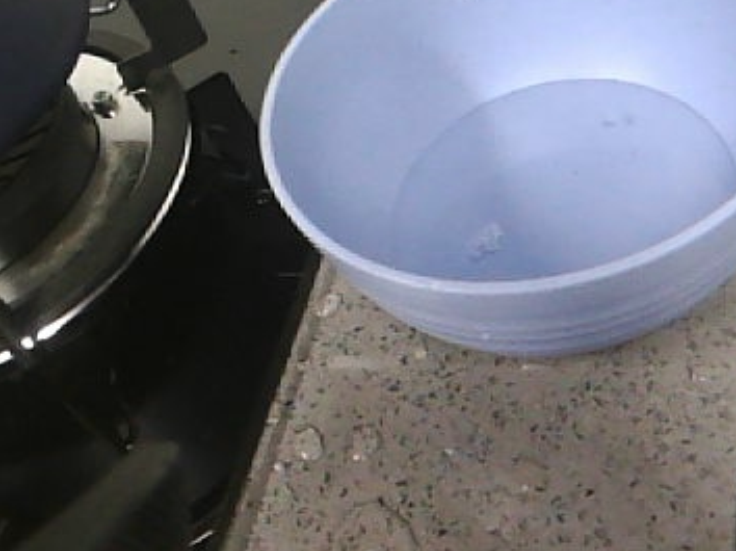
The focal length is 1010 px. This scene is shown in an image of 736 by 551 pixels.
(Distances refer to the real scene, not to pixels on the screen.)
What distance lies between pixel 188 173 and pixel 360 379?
0.118 metres

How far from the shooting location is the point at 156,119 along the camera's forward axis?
39.0 cm

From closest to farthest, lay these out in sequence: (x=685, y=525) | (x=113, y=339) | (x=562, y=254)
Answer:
(x=685, y=525), (x=562, y=254), (x=113, y=339)

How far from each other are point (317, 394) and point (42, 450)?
85 millimetres

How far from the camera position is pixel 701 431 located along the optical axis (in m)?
0.263

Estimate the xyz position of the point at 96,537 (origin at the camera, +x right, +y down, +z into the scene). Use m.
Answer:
(-0.023, 0.023, 0.094)

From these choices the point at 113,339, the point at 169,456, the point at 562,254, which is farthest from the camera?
the point at 113,339

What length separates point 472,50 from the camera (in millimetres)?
319

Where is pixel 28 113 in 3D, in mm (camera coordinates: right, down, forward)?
(-100, -48, 313)

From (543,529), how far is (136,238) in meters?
0.175

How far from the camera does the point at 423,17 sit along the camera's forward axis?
31.3 cm

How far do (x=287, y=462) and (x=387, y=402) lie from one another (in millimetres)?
33

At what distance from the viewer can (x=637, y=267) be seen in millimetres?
213

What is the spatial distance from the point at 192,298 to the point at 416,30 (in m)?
0.114

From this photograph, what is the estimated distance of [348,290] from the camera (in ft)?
1.080

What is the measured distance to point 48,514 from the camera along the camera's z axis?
0.307 metres

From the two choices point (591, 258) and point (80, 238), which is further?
point (80, 238)

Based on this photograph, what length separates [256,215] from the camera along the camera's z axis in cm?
35.7

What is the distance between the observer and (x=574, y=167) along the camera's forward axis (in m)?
0.313

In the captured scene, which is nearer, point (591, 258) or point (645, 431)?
point (645, 431)

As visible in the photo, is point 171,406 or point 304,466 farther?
point 171,406

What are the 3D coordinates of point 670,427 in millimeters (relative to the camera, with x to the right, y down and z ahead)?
(80, 40, 266)

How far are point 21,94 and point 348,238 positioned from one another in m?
0.108
